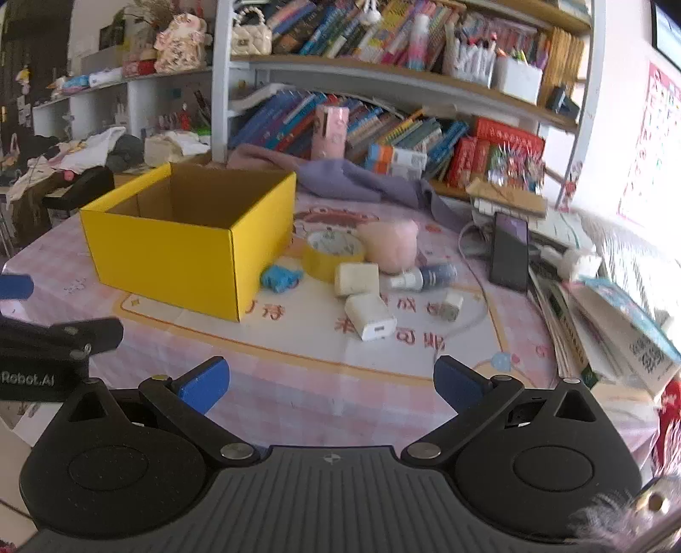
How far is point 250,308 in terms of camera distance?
1.239ft

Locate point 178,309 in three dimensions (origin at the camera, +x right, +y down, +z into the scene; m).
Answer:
(-0.184, 0.031, 0.358)

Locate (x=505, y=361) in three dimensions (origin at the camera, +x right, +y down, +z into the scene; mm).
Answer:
(218, 97, 343)

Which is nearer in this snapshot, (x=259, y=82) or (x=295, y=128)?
(x=295, y=128)

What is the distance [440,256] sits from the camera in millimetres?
505

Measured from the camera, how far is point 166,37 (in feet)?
1.937

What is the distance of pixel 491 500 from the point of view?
0.040 meters

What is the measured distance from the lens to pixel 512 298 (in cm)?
45.6

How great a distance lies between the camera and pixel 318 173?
2.208 ft

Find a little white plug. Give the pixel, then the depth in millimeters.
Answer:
[450,306], 387 millimeters

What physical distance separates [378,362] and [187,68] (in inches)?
34.08

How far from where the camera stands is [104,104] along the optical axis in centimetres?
98.0

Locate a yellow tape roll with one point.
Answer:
[333,254]

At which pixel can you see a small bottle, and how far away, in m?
(421,277), 0.424 m

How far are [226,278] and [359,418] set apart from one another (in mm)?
196

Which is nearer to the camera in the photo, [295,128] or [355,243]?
[355,243]

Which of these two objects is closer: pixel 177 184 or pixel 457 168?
pixel 177 184

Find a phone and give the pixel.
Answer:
[508,251]

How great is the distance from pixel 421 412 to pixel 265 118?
82.5cm

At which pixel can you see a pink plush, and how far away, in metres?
(392, 244), 0.432 metres

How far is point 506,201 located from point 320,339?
1.582 feet

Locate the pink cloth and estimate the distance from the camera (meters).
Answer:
(323, 383), 0.301 meters

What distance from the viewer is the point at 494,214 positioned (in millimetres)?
541
